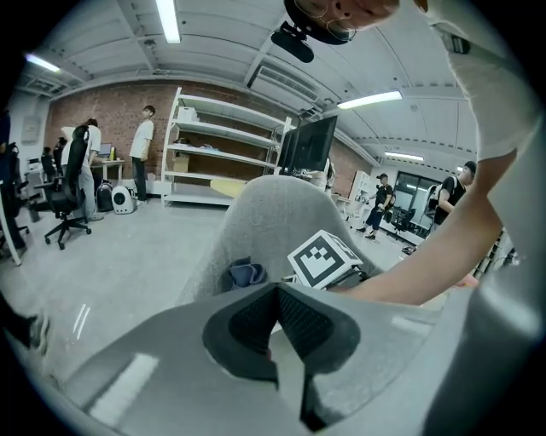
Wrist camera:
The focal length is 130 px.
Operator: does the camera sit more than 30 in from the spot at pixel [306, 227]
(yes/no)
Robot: no
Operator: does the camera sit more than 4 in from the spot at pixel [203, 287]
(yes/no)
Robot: yes
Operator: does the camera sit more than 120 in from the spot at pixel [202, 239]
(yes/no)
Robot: no
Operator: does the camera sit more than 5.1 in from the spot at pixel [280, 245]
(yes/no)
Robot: yes
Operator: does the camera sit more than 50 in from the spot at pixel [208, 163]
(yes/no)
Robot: yes
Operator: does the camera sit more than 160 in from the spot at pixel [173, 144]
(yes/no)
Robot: no
